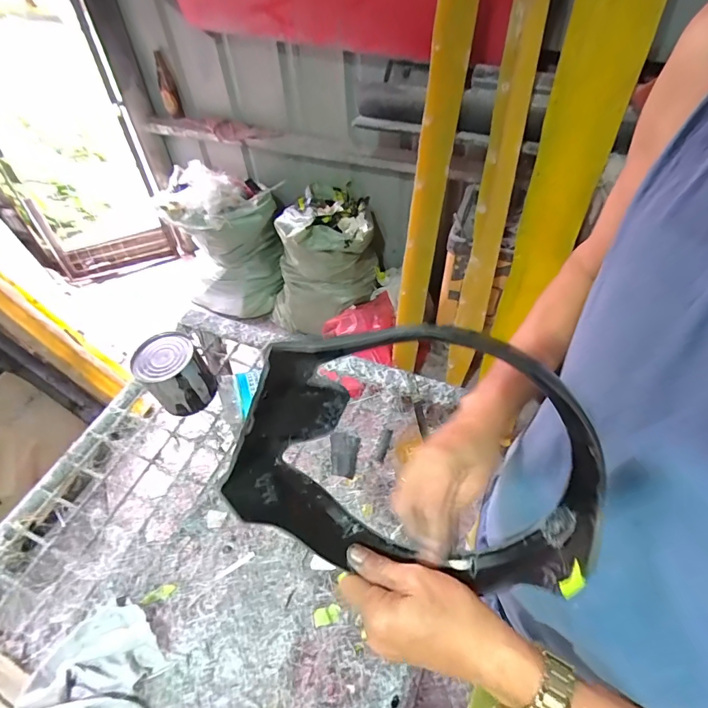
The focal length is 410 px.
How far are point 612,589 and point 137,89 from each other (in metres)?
2.20

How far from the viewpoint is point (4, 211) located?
186.3 centimetres

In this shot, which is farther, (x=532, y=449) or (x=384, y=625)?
(x=532, y=449)

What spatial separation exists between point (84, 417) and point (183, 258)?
3.466 feet

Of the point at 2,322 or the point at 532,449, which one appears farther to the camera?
the point at 2,322

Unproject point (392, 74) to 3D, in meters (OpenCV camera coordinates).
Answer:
(0.110, -0.800, 1.174)

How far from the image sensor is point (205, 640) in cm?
50.6

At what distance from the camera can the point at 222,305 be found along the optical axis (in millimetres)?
1928

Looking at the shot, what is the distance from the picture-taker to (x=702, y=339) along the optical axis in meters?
0.21

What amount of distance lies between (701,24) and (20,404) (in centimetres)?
167.5

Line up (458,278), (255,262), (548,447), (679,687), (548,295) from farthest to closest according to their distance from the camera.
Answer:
(255,262)
(458,278)
(548,295)
(548,447)
(679,687)

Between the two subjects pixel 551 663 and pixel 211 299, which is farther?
pixel 211 299

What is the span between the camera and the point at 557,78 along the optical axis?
911 millimetres

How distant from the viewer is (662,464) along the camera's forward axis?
236mm

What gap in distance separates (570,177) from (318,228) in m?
0.79

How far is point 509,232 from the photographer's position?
129.5 centimetres

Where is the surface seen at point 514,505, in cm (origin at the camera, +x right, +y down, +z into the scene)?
(15.1, 14.2, 38.7)

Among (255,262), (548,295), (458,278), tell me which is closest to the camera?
(548,295)

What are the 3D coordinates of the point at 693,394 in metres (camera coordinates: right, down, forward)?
(0.179, 0.021, 0.217)

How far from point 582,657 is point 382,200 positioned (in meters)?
1.69

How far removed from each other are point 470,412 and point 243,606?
0.39 metres

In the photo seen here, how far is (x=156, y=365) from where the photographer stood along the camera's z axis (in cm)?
64.1

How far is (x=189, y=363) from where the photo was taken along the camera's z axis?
65.1cm
